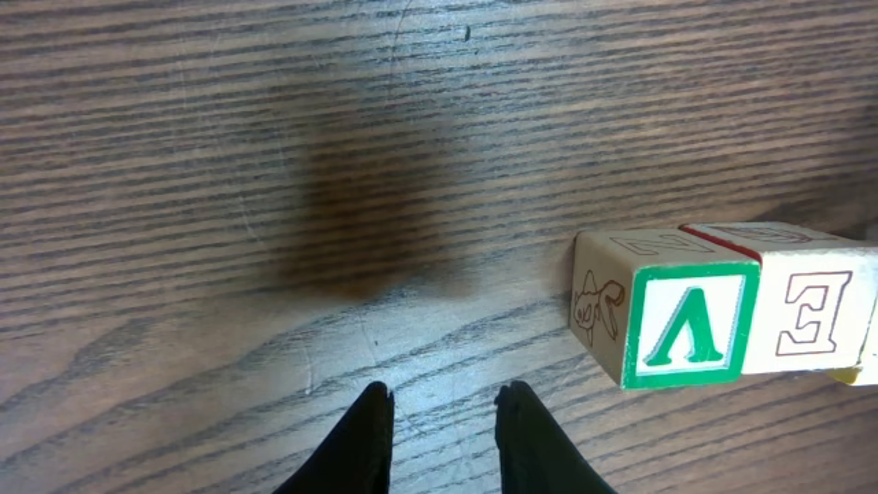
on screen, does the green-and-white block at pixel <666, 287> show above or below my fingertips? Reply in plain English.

The green-and-white block at pixel <666, 287> appears above the fingertips in the shot.

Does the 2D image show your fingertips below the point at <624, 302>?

Yes.

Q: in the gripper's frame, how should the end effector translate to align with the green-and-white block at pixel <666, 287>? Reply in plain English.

About 4.9 centimeters to the right and 2.3 centimeters up.

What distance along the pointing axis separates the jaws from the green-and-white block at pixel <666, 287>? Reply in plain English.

1.0 centimeters more.

